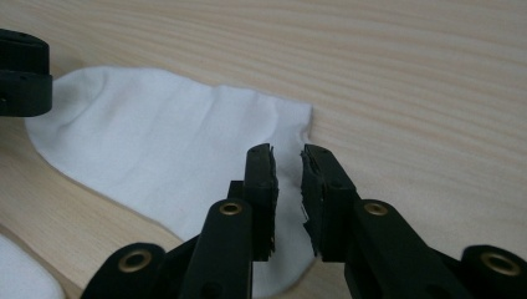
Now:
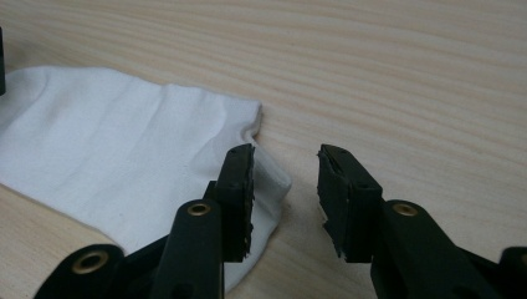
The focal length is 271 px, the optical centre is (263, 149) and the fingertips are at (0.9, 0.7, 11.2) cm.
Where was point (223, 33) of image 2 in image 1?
[269, 35]
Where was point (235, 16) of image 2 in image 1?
[280, 20]
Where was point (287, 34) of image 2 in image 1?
[333, 37]
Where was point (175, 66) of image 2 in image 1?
[224, 68]
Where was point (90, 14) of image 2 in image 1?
[138, 16]
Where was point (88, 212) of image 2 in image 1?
[150, 206]
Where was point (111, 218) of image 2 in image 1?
[172, 212]
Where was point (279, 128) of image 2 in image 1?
[329, 131]
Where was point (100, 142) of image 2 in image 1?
[156, 140]
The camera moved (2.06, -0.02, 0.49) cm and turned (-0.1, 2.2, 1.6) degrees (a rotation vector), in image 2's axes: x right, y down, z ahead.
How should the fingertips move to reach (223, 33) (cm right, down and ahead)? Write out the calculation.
In image 1: (269, 35)
Lens distortion: small
Corrected for the turn = (269, 35) rotated by (0.1, -2.2, -1.6) degrees = (255, 34)
Disparity in x = 255 - 223 = 32 px
Pixels from centre = 255 - 263 = -8 px
Depth = (focal length * move right - pixels from centre * move ahead) / disparity = (271 * 2.06 - (-8) * 0.49) / 32 = (558.26 - (-3.92)) / 32 = 562.18 / 32 = 17.6 cm
Right of the camera = (x - centre x) * depth / focal length = (223 - 263) * 17.6 / 271 = -2.6 cm
Down from the camera = (y - centre y) * depth / focal length = (33 - 149) * 17.6 / 271 = -7.5 cm
From the fingertips = (right, down, depth) - fingertips = (-2.6, -7.5, 17.6) - (0.9, 0.7, 11.2) = (-3.5, -8.2, 6.4) cm
Between the fingers? no
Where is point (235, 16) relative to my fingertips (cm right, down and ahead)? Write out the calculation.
In image 1: (280, 20)
Lens distortion: small
Corrected for the turn = (280, 20) rotated by (0.1, -2.2, -1.6) degrees = (266, 19)
Disparity in x = 266 - 235 = 31 px
Pixels from centre = 266 - 263 = 3 px
Depth = (focal length * move right - pixels from centre * move ahead) / disparity = (271 * 2.06 - 3 * 0.49) / 31 = (558.26 - 1.47) / 31 = 556.79 / 31 = 18.0 cm
Right of the camera = (x - centre x) * depth / focal length = (235 - 263) * 18.0 / 271 = -1.9 cm
Down from the camera = (y - centre y) * depth / focal length = (16 - 149) * 18.0 / 271 = -8.8 cm
From the fingertips = (right, down, depth) - fingertips = (-1.9, -8.8, 18.0) - (0.9, 0.7, 11.2) = (-2.8, -9.5, 6.8) cm
Between the fingers? no
